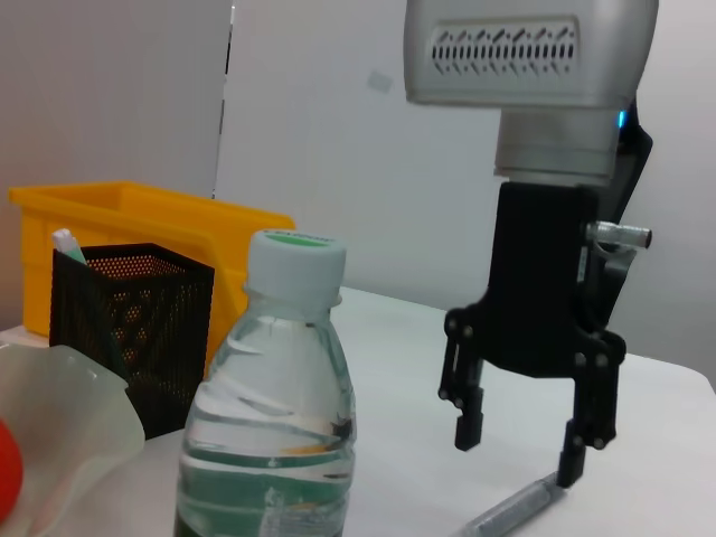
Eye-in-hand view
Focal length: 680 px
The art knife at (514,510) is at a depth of 39 centimetres.
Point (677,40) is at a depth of 210 centimetres.
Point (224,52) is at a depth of 85 centimetres.
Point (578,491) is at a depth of 45 centimetres.
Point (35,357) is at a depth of 40 centimetres.
